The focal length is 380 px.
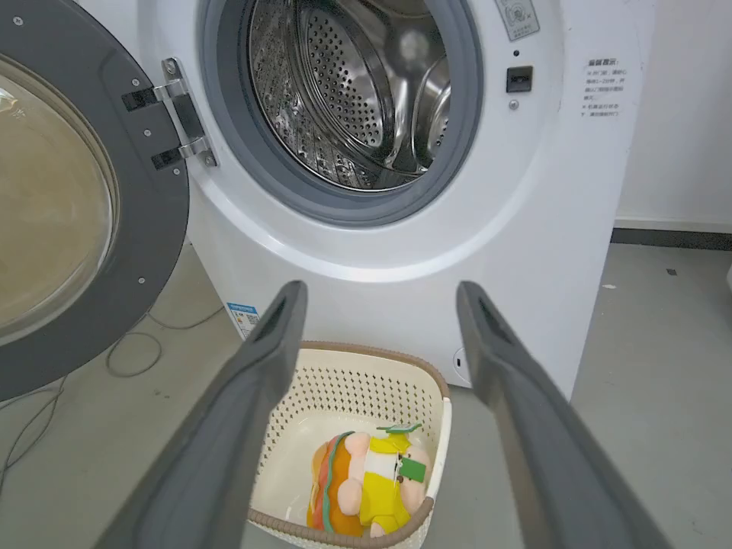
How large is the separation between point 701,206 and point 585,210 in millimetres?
627

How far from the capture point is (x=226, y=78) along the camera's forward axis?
460mm

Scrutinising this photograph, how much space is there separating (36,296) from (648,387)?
84.3cm

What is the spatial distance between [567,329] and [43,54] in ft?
2.11

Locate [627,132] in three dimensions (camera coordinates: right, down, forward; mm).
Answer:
(222, -121, 306)

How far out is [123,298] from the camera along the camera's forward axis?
48.3cm

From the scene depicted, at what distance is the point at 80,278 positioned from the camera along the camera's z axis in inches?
17.19

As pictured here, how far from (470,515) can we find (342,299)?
336 mm

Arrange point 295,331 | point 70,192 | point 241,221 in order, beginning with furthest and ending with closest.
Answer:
1. point 241,221
2. point 70,192
3. point 295,331

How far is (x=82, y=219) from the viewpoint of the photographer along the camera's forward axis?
0.42 meters

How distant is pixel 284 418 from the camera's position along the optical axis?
0.61m

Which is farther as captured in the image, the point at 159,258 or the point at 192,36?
the point at 159,258

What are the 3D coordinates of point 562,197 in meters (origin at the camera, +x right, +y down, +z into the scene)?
(0.192, -0.075, 0.360)

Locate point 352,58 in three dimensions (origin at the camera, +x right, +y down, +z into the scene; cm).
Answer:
(-2.6, -41.7, 71.2)

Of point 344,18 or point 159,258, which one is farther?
point 344,18

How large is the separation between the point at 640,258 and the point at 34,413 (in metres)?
1.34

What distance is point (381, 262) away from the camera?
0.52 m

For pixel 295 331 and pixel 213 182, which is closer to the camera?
pixel 295 331

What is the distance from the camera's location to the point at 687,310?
676mm

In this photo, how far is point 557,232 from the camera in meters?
0.38

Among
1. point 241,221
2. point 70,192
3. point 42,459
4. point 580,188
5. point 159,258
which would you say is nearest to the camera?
point 580,188

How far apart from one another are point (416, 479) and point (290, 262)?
1.104 ft

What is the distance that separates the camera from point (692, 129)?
2.220ft
